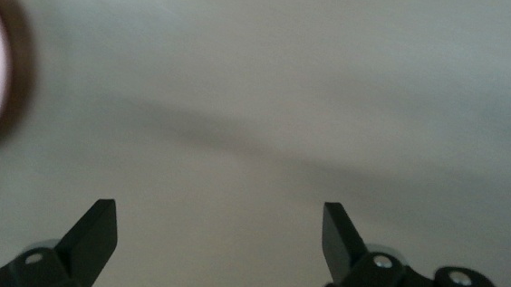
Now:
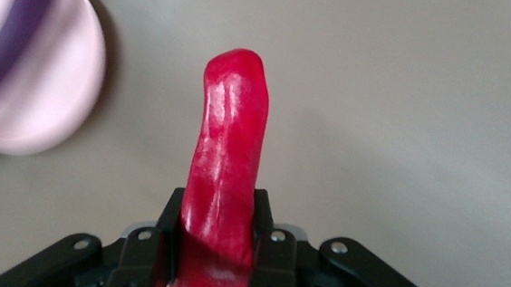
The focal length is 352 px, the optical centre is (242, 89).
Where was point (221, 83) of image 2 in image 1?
moved
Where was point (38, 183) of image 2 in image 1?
out of view
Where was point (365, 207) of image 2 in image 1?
[350, 74]
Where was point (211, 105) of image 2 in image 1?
moved
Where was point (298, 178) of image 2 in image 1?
[263, 70]
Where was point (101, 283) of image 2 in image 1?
on the gripper
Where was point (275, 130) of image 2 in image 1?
[218, 25]
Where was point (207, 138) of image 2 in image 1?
moved
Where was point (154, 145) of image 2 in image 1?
[95, 94]
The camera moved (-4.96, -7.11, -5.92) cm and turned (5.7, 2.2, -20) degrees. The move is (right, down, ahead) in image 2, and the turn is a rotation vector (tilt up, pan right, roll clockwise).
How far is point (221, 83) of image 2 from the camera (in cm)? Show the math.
Match in image 1: it moved, so can't triangulate
Depth by eye ≈ 13.7 cm
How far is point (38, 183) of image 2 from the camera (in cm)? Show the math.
Match in image 1: out of view, so can't triangulate
Depth by eye ≈ 38.3 cm
